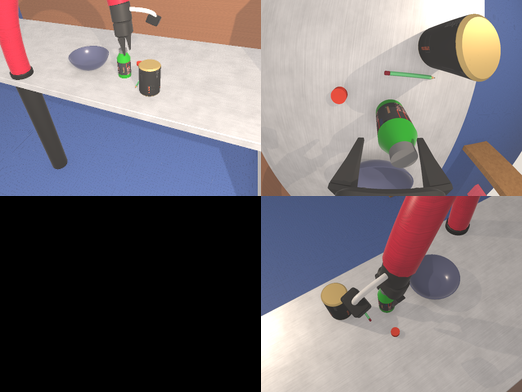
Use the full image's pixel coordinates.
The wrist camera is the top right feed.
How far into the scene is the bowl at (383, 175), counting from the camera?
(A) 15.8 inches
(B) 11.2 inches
(B) 11.2 inches
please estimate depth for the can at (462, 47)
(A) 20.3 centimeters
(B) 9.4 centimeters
(B) 9.4 centimeters
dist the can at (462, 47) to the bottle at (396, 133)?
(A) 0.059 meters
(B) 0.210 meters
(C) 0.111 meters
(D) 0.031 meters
(C) 0.111 meters
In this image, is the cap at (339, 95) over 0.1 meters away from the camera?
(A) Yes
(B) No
(A) Yes
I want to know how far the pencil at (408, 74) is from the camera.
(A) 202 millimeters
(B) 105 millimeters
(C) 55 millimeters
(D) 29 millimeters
(A) 202 millimeters
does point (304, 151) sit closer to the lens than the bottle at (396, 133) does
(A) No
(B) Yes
(A) No
